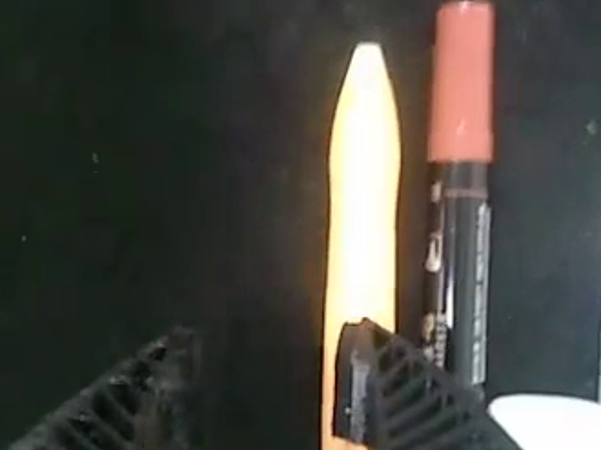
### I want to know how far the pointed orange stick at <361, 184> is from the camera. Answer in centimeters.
13 cm

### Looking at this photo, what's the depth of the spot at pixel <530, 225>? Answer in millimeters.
144 mm

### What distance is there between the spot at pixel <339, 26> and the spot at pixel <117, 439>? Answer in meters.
0.08 m

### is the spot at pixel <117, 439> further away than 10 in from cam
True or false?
False

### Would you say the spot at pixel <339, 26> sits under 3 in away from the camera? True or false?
False

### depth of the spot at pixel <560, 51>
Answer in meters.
0.15 m

